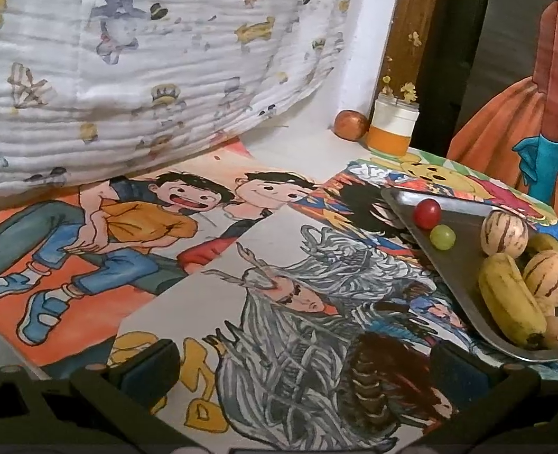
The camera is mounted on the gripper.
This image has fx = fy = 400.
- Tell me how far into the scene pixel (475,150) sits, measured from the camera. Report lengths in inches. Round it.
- 35 inches
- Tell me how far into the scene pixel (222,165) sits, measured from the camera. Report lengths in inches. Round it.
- 17 inches
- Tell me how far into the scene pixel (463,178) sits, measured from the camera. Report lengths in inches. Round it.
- 26 inches
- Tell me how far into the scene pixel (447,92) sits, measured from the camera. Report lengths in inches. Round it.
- 35 inches
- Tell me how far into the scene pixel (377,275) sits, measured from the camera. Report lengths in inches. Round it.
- 11 inches
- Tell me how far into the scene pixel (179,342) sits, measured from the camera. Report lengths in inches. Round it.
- 7 inches
